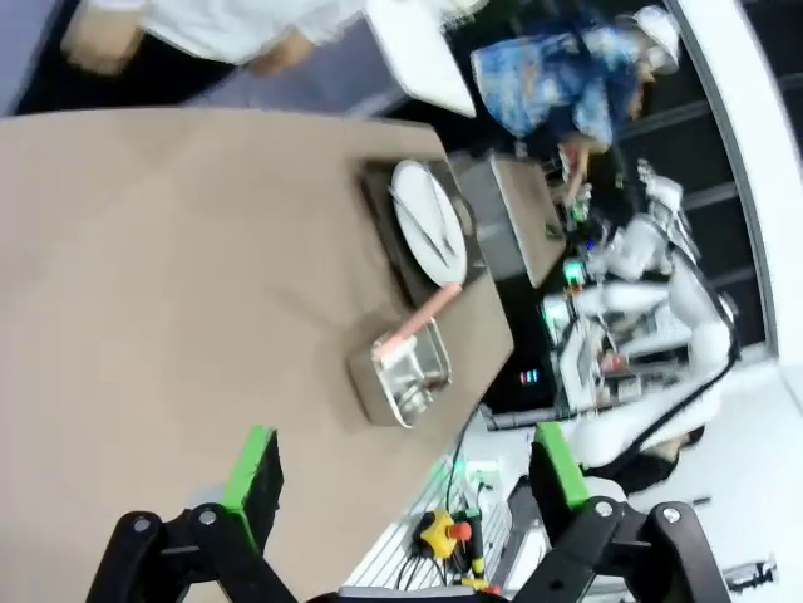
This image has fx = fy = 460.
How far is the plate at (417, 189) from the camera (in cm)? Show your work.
True span ≈ 25.6 cm
Opposite edges: (400, 163), (456, 281)
Span in the image = sqrt((456 - 400)^2 + (281 - 163)^2) = 131 px
Distance from the camera = focal length * true span / span in the image = 460 * 25.6 / 131 = 89.9 cm
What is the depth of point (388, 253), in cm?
75.5
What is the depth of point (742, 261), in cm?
350.0
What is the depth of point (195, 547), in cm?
8.6
